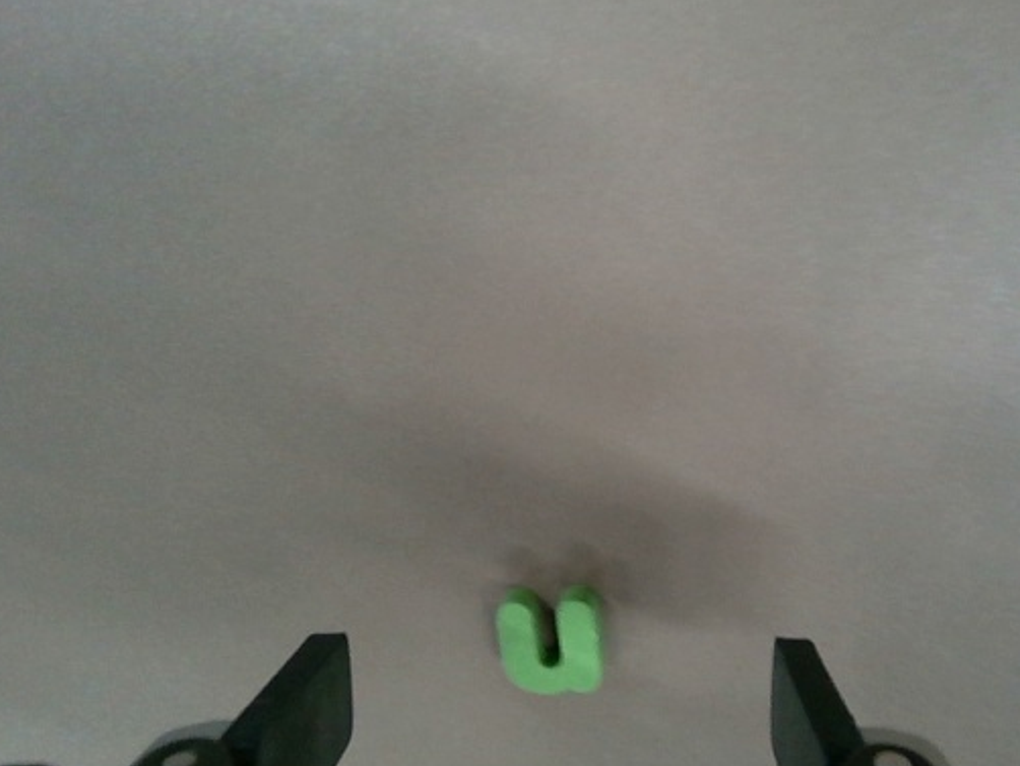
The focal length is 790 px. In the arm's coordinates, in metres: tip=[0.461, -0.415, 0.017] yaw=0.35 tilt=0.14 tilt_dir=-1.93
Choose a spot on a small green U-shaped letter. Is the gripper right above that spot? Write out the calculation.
Small green U-shaped letter: pixel (551, 655)
Spot straight below the gripper: (573, 642)
Gap right in the picture: about -0.007 m
Gap up in the picture: about -0.006 m
Picture right, in the arm's axes = (cos(yaw), sin(yaw)) = (cos(0.35), sin(0.35)) = (0.939, 0.343)
Picture up, in the arm's axes = (-sin(yaw), cos(yaw)) = (-0.343, 0.939)
Move = gap right * picture right + gap up * picture up = -0.007 * (0.939, 0.343) + (-0.006) * (-0.343, 0.939) = (-0.005, -0.008) m
Goal = tip + move = (0.461, -0.415) + (-0.005, -0.008) = (0.456, -0.423) m
Length of the move = sqrt((-0.005)^2 + (-0.008)^2) = 0.009 m
Lined up (within 0.02 m)? 0.009 < 0.02, so yes
